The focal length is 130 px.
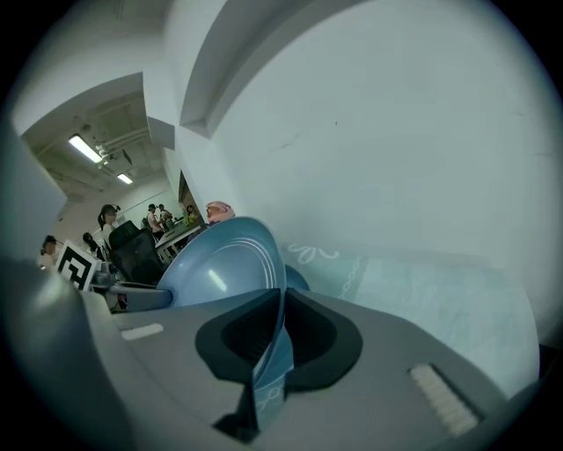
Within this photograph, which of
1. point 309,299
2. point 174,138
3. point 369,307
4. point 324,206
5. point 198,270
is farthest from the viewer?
point 174,138

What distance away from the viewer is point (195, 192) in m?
0.776

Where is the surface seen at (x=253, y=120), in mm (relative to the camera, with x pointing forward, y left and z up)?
(419, 114, 380)

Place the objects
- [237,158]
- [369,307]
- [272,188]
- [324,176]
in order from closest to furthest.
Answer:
1. [369,307]
2. [324,176]
3. [272,188]
4. [237,158]

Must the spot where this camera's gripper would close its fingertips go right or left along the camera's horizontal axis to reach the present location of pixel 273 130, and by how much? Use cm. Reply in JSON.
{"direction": "left", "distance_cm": 3.1}

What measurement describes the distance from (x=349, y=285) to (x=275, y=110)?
50.1 cm

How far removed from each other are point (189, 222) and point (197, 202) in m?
1.029

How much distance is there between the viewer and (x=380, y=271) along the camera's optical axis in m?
0.204

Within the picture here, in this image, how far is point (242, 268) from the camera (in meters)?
0.162

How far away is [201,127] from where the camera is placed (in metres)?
0.652

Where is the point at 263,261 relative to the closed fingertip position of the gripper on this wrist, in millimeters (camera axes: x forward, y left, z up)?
(42, 17, 8)

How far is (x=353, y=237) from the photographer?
0.380 metres

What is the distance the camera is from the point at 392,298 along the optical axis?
0.153m

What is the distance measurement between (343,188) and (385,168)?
11.8 centimetres

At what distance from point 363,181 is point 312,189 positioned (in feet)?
0.514

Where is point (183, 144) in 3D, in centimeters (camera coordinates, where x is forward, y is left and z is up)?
(60.5, 59.5, 45.3)

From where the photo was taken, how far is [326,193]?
37.6 centimetres

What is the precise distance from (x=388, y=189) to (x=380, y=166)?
0.056m

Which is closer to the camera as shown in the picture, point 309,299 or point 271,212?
point 309,299

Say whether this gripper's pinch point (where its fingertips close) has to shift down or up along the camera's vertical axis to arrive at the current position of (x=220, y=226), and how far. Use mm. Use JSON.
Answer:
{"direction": "up", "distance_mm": 45}

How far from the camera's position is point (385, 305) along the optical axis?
0.150 m

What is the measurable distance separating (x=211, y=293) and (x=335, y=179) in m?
0.373

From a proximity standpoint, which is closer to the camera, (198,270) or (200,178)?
(198,270)

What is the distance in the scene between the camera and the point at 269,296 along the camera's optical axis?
0.278 feet

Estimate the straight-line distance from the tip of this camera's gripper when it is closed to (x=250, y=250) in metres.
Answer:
0.069

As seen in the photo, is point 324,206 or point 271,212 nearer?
point 324,206

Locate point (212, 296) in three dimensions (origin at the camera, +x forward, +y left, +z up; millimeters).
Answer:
(167, 106, -110)
